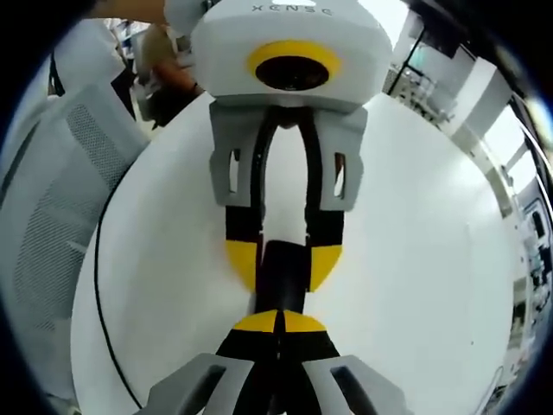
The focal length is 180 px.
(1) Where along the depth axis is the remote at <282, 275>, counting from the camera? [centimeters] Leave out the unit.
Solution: 13.3
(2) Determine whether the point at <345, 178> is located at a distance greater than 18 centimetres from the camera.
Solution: no
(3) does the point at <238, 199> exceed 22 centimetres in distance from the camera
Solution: no
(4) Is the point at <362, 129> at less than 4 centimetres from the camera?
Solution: no
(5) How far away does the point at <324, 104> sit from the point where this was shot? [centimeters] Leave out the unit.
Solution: 7.2
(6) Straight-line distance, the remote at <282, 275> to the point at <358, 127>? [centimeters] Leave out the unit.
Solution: 11.2
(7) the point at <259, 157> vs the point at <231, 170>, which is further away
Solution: point at <231, 170>
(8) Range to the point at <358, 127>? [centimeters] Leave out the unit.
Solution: 8.4
